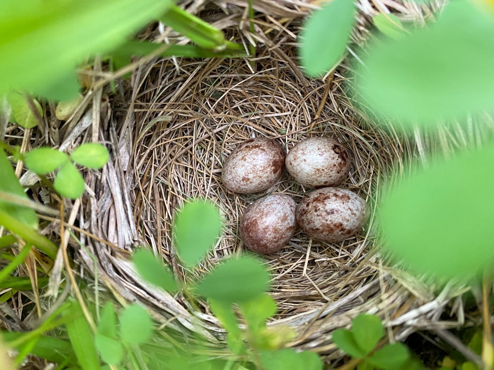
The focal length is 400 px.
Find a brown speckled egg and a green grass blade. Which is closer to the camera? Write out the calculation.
Brown speckled egg: pixel (332, 214), depth: about 12.9 cm
Green grass blade: pixel (194, 28), depth: about 9.8 cm
Compare the depths: 9.8 < 12.9
Answer: green grass blade
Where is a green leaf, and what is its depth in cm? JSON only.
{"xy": [170, 51], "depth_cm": 10.6}
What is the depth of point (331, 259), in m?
0.135
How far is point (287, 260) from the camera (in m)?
0.143
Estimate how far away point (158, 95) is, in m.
0.133
